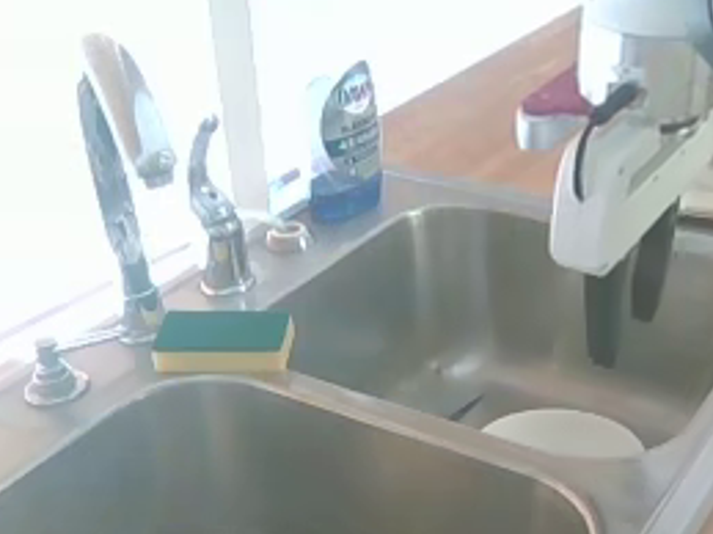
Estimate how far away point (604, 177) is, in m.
0.604
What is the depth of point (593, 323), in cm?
71.9
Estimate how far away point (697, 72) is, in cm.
61.7
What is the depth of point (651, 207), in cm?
67.5
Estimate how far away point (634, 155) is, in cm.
62.0
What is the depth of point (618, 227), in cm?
63.2
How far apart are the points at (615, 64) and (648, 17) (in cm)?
3.2
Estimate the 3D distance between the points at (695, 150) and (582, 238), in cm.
14.9
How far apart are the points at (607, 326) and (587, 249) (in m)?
0.099
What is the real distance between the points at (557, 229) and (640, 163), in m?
0.065
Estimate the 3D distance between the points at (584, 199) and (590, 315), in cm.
11.8
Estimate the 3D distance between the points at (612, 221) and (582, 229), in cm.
1.8
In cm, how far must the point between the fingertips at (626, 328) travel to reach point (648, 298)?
3.5
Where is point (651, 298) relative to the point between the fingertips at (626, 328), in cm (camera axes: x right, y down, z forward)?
2.1, -2.3, 1.7
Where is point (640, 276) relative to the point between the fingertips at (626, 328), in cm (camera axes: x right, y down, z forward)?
1.2, -3.8, 1.3
